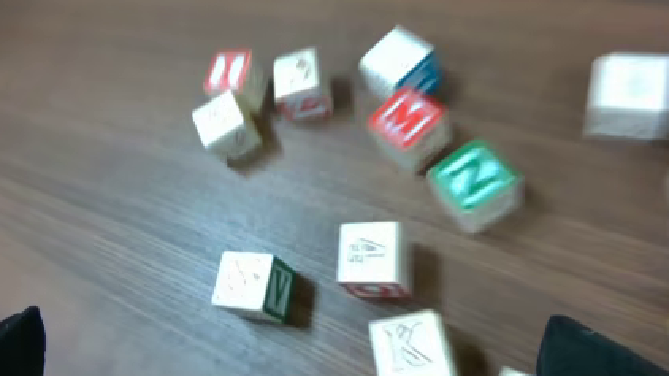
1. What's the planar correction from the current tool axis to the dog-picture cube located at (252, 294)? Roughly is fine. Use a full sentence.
The in-plane displacement from the gripper axis to the dog-picture cube located at (252, 294) amounts to 2 cm to the left and 10 cm down.
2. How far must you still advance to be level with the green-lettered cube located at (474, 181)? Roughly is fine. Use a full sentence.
The remaining forward travel before the fingers are even with the green-lettered cube located at (474, 181) is 14 cm.
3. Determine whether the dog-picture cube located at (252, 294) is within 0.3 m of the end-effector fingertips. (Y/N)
Y
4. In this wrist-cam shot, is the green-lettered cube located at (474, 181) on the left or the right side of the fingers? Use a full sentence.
Relative to the end effector, the green-lettered cube located at (474, 181) falls on the right.
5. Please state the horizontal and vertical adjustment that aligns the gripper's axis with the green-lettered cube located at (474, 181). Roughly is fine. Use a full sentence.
The alignment correction needed for the green-lettered cube located at (474, 181) in the tool frame is 9 cm to the right and 4 cm down.
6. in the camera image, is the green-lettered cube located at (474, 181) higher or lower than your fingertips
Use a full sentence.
In the camera image, the green-lettered cube located at (474, 181) appears higher than the fingertips.
